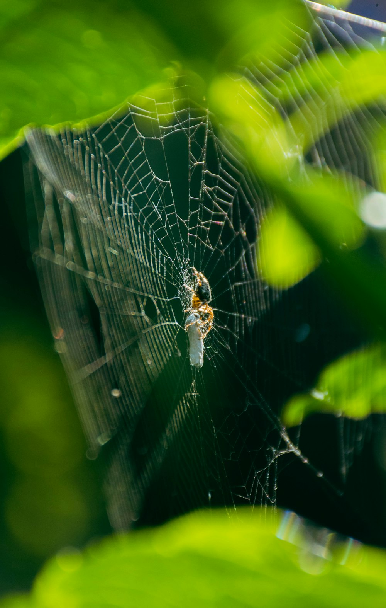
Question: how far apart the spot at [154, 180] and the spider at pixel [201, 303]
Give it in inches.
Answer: 0.9

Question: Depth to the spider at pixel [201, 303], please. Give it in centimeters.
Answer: 14.0

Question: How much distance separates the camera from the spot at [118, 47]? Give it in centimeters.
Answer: 5.9

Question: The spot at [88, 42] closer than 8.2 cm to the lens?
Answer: yes

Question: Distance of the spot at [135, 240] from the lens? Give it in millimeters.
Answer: 150

